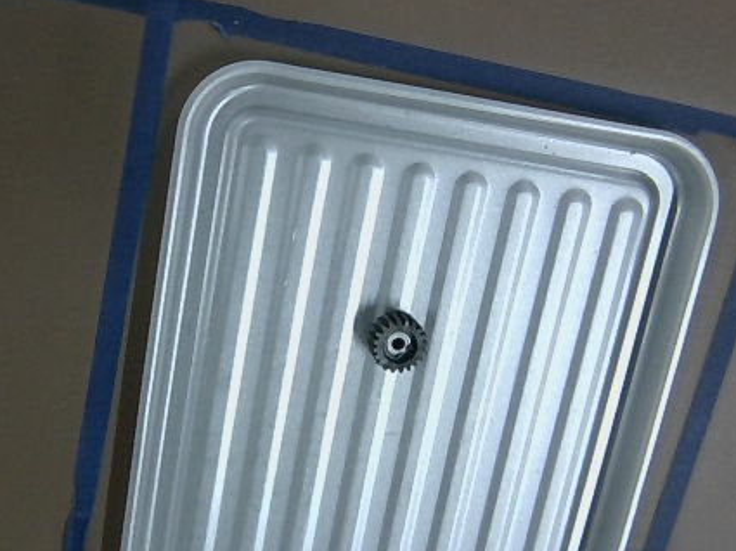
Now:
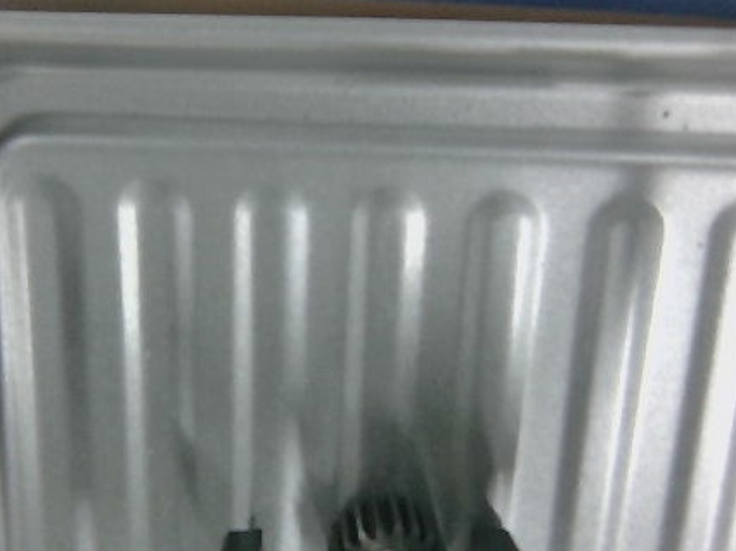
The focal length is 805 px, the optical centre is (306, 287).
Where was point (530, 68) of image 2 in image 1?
[491, 118]
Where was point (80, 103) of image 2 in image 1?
[288, 104]
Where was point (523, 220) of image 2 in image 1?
[479, 186]
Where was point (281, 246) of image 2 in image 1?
[368, 184]
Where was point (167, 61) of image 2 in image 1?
[333, 92]
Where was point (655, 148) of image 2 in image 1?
[540, 161]
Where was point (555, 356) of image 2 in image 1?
[485, 251]
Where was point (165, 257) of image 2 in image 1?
[313, 182]
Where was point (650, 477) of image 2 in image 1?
[521, 315]
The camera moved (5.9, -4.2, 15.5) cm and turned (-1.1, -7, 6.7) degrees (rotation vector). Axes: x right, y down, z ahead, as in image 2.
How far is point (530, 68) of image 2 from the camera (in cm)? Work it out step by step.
Same point in image 1: (491, 118)
Lens distortion: small
Without the rotation = (491, 118) rotated by (1.1, 7, -6.7) degrees = (576, 68)
Parallax in x = 576 - 530 = 46 px
Pixels from centre = 576 - 306 = 270 px
Depth = (focal length * move right - pixels from centre * move ahead) / parallax = (805 * 5.9 - 270 * 15.5) / 46 = (4749.5 - 4185) / 46 = 564.5 / 46 = 12.3 cm
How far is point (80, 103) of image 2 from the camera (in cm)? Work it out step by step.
Same point in image 1: (288, 104)
Lens distortion: small
Without the rotation = (288, 104) rotated by (1.1, 7, -6.7) degrees = (364, 85)
Parallax in x = 364 - 80 = 284 px
Pixels from centre = 364 - 306 = 58 px
Depth = (focal length * move right - pixels from centre * move ahead) / parallax = (805 * 5.9 - 58 * 15.5) / 284 = (4749.5 - 899) / 284 = 3850.5 / 284 = 13.6 cm
